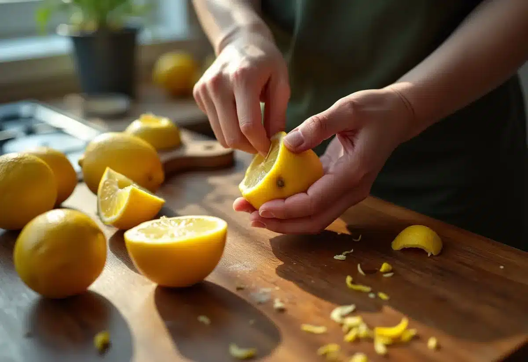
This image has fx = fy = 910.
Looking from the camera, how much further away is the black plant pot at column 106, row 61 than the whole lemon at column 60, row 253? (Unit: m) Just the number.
0.544
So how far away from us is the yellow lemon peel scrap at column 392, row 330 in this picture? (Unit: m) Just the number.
0.599
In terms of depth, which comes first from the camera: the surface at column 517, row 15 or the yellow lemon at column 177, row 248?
yellow lemon at column 177, row 248
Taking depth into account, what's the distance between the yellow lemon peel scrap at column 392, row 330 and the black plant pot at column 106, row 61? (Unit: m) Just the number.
0.692
